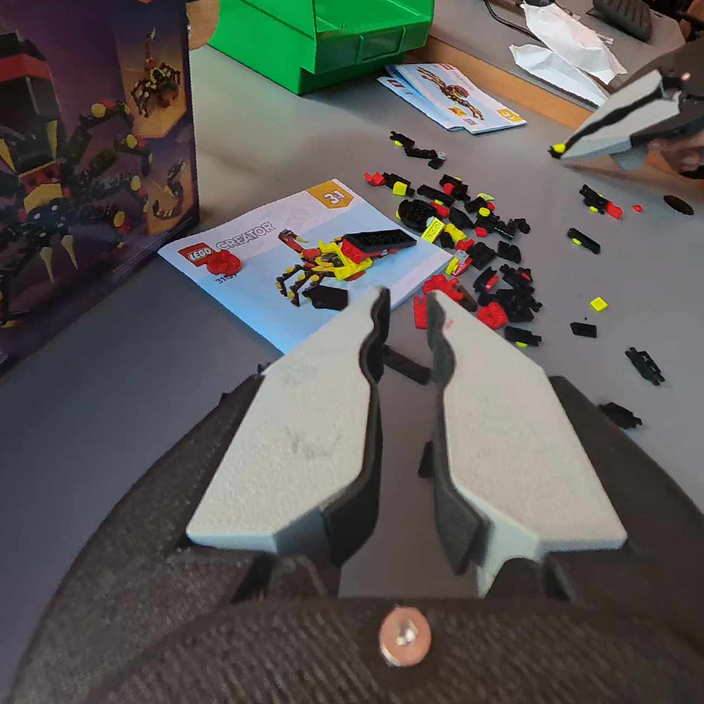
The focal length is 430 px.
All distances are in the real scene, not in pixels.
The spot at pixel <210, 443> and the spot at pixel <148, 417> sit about 4 in from each other.
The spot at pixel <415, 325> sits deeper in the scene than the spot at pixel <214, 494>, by 6 in.
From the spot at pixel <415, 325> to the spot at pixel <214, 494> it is 7 in.
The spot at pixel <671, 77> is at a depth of 13 in.
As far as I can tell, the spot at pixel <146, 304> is 9 in from the camera.
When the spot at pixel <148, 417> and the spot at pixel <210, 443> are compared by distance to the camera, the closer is the spot at pixel <210, 443>.
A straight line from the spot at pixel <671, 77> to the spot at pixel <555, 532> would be 18 in long.
